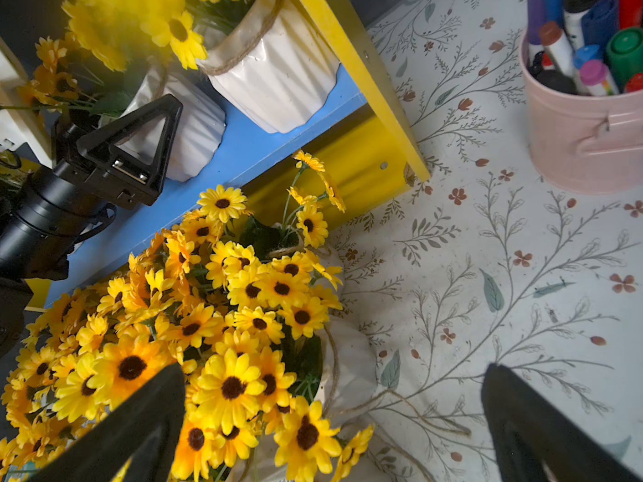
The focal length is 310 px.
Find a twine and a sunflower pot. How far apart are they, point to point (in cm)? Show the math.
Twine: pixel (213, 72), depth ≈ 21.4 cm
Sunflower pot: pixel (271, 66), depth ≈ 21.0 cm
Difference in the image plane ≈ 4.1 cm
Depth difference = 21.4 − 21.0 = 0.4 cm
Distance = √(difference in the image plane² + depth difference²) = √(4.1² + 0.4²) = 4.1 cm
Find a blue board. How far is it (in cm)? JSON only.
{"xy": [253, 150], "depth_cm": 28.0}
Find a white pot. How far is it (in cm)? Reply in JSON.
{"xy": [198, 132], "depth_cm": 29.9}
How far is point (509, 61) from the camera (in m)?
0.336
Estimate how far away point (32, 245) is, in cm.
25.7
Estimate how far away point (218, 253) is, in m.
0.274
